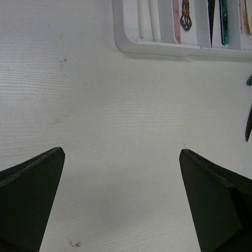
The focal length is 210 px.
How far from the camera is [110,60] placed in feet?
1.07

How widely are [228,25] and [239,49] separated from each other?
55mm

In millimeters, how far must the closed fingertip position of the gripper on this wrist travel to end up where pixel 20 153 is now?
191

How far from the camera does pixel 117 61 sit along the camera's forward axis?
330 mm

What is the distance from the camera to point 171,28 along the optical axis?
13.84 inches

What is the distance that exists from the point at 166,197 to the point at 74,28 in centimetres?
31.5

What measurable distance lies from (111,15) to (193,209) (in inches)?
12.33

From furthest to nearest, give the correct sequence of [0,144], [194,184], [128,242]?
[128,242]
[0,144]
[194,184]

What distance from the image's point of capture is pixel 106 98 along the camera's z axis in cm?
32.4

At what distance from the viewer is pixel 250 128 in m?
0.44

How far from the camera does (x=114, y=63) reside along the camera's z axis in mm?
328

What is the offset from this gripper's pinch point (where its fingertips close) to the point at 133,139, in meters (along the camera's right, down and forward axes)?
(0.016, 0.003, 0.191)

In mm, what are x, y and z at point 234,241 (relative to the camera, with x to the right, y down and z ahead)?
(41, 44, 75)

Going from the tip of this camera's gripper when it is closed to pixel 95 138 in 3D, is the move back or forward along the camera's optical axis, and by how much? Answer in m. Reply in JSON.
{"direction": "forward", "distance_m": 0.168}

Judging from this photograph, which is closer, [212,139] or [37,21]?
[37,21]

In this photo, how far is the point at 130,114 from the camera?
1.110 feet

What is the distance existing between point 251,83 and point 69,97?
15.05 inches

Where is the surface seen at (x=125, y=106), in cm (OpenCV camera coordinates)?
(0.0, -3.2, 33.5)

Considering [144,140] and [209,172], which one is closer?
[209,172]

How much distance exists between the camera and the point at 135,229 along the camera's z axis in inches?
13.38

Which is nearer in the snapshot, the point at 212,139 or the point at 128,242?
the point at 128,242

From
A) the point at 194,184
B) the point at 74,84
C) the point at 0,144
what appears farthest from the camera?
the point at 74,84

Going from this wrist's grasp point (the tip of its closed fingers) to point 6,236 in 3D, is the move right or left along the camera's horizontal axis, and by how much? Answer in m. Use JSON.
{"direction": "left", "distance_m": 0.045}

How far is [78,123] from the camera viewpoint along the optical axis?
307 millimetres

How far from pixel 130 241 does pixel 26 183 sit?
29.6cm

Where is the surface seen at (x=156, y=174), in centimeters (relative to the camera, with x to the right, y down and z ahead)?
(5.4, 8.4, 35.5)

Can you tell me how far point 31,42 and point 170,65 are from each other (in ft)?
0.74
